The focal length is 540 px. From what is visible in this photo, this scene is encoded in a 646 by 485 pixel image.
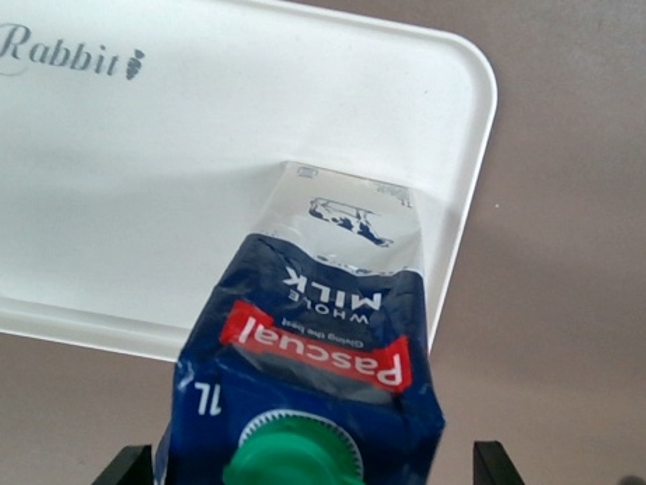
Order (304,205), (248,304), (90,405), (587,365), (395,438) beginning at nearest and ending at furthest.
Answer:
(395,438), (248,304), (304,205), (587,365), (90,405)

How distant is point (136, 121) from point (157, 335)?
135mm

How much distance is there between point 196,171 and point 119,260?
0.249 feet

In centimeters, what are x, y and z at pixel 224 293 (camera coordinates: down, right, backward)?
(1.5, -2.9, -16.4)

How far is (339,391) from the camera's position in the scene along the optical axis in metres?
0.137

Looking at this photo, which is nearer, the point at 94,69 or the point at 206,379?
the point at 206,379

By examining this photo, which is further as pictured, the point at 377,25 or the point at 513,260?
the point at 513,260

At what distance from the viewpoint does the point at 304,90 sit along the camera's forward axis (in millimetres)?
293

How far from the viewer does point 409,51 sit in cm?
28.1

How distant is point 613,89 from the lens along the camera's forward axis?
28.4 cm

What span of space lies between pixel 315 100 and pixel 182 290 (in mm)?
142

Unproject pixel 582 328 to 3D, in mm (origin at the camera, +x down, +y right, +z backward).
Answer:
(55, 164, -333)

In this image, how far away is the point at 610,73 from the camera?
28.2 cm

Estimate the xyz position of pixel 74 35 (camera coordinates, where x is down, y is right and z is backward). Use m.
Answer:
(-0.109, -0.130, -0.292)

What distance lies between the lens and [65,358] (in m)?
0.365

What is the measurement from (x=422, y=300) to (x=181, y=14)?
0.653 feet

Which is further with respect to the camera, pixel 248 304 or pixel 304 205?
pixel 304 205

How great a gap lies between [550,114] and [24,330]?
13.47 inches

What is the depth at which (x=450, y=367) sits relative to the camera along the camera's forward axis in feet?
1.146

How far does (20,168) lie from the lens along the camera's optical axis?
12.55 inches

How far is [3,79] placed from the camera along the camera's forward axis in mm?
302

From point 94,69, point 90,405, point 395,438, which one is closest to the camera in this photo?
point 395,438

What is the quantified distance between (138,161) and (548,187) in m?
0.234
